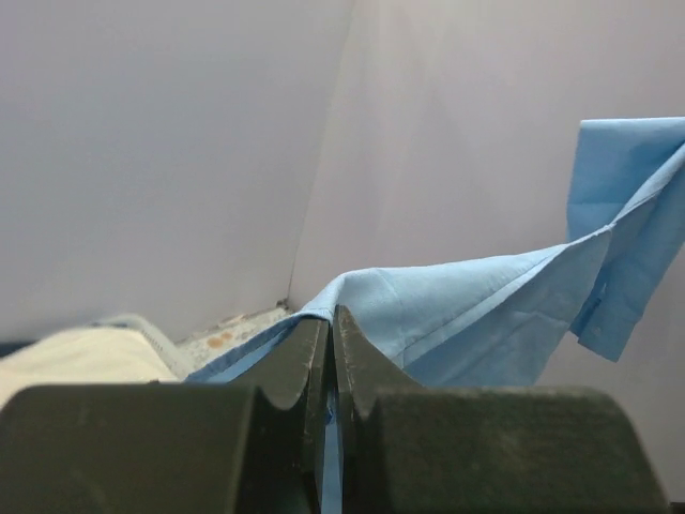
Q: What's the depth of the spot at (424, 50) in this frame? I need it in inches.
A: about 34.5 inches
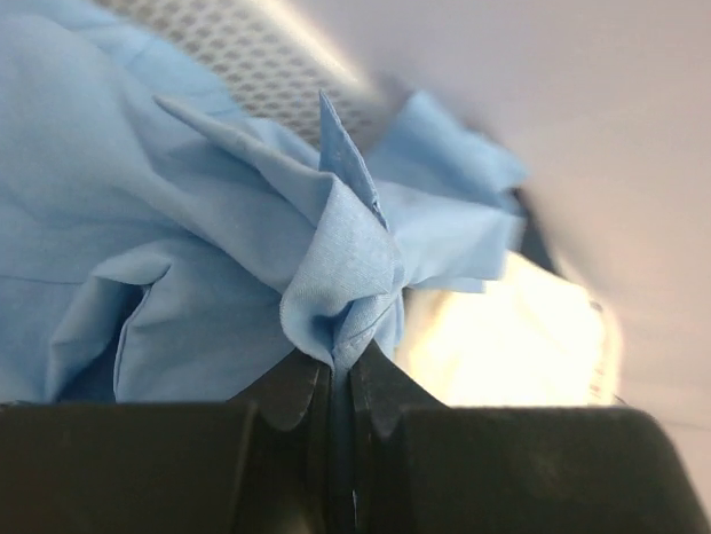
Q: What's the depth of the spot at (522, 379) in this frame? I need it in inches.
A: about 16.3 inches
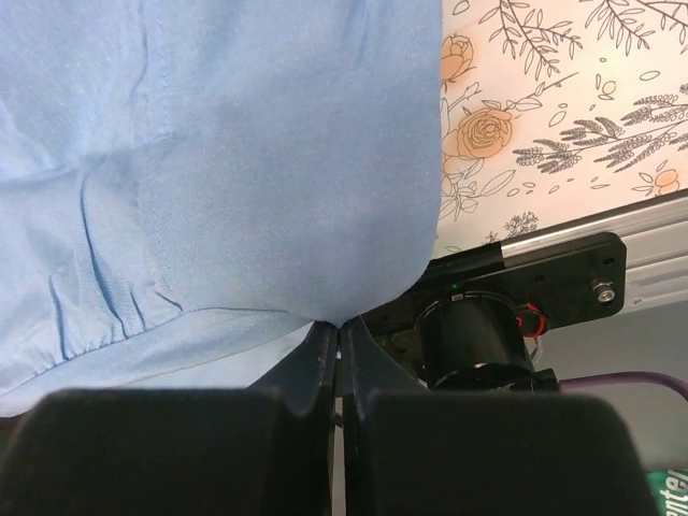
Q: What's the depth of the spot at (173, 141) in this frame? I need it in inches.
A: about 7.5 inches
